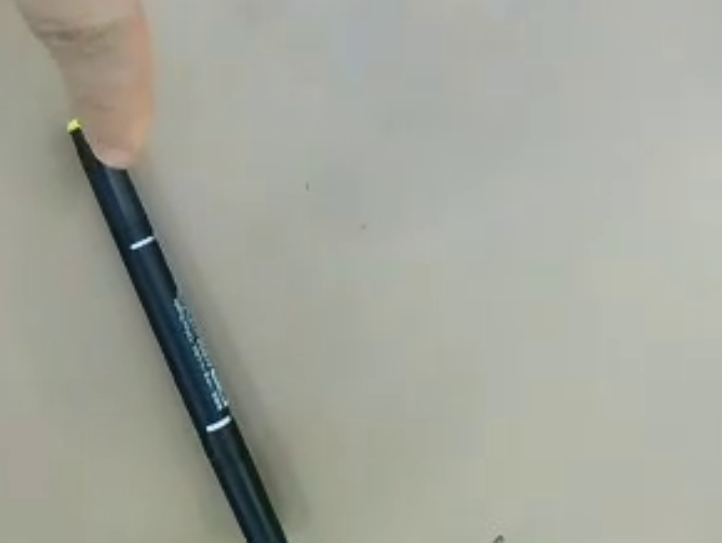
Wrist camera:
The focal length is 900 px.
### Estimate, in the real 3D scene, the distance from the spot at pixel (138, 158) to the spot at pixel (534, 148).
0.106 m

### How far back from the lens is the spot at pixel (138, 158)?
0.223 m

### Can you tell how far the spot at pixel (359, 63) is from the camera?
0.228 m

